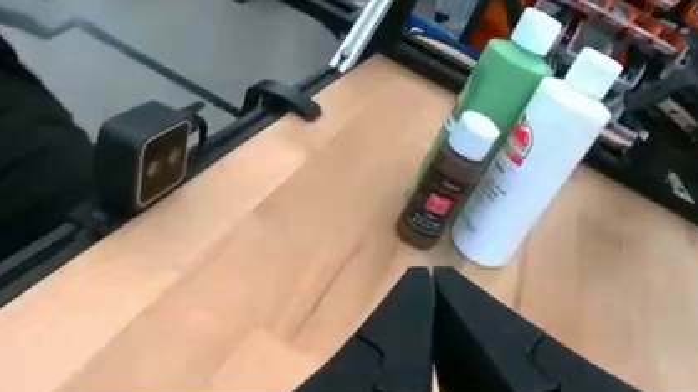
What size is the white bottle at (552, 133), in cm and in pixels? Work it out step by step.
True size ≈ 16.4 cm
Edges: (470, 258), (605, 56)
Apparent size = sqrt((605 - 470)^2 + (258 - 56)^2) = 243 px
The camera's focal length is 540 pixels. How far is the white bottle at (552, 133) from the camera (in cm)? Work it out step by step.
Depth = focal length * true size / apparent size = 540 * 16.4 / 243 = 36.4 cm
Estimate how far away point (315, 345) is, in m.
0.28
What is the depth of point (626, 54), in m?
2.09
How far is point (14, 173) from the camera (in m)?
0.58
